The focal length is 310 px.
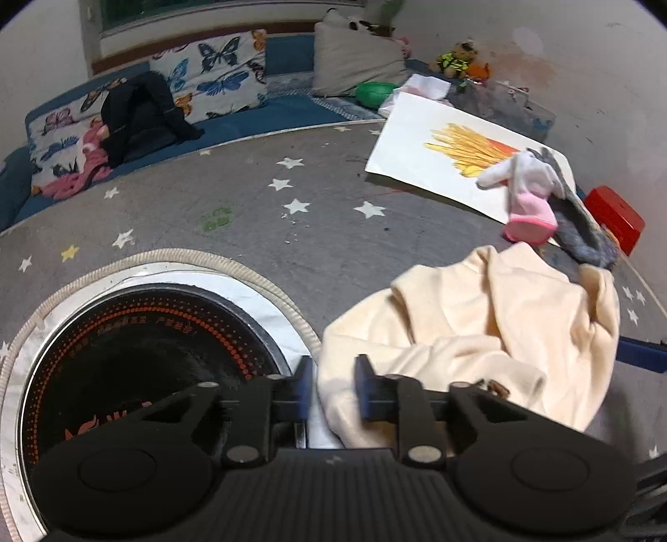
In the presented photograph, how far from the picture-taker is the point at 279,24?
4.867 feet

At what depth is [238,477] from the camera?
0.167 feet

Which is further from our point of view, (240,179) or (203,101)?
(203,101)

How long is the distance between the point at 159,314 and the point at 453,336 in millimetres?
207

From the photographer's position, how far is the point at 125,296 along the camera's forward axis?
0.217 m

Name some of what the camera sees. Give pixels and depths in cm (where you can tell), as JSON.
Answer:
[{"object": "round black induction hob", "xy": [138, 359], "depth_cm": 18.4}, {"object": "grey star-patterned table", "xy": [250, 217], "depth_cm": 27.8}, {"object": "crumpled cream garment", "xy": [480, 334]}]

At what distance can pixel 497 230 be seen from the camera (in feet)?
0.960

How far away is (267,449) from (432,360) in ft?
0.377

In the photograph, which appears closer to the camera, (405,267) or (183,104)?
(405,267)

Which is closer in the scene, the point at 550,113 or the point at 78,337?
the point at 78,337

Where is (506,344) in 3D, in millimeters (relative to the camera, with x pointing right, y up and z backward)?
(109, -36, -172)

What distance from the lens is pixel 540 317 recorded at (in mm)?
182

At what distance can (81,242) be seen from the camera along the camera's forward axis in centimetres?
25.0

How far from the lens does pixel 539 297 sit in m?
0.194

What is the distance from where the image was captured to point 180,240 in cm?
25.5

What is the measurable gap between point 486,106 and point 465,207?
1.311m

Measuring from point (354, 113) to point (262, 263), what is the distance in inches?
53.77

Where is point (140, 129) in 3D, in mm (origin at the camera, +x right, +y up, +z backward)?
(-778, 637, -949)
